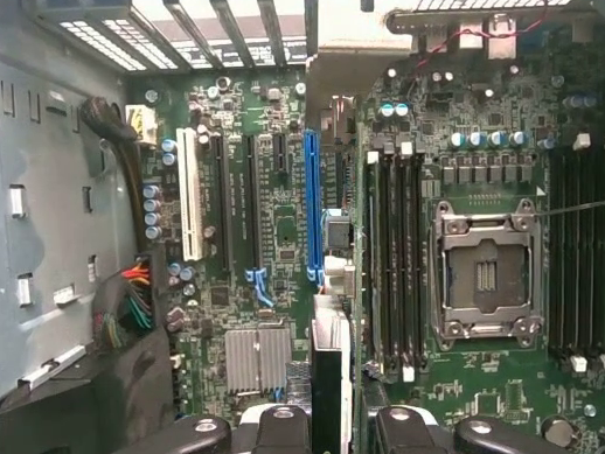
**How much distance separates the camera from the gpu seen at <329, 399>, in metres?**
0.122 metres

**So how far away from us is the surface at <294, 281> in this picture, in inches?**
12.4 inches

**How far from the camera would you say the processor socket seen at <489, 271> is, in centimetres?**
30.9 centimetres

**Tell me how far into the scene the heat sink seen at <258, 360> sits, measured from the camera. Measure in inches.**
12.4 inches

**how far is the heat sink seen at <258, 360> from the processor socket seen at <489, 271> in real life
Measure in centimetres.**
16.9 centimetres

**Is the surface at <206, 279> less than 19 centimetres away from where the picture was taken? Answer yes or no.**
No

